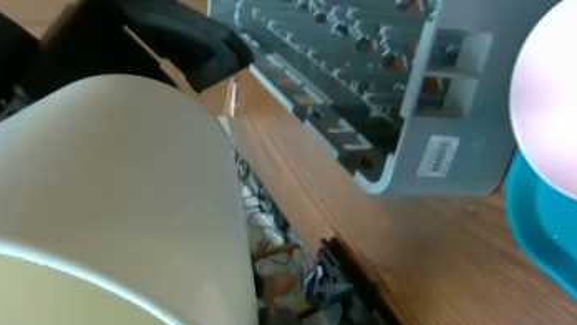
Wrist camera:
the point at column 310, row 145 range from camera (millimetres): 707
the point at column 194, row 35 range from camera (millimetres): 199
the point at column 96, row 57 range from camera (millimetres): 224
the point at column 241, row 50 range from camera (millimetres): 191
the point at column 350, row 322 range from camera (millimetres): 569
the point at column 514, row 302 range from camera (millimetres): 421
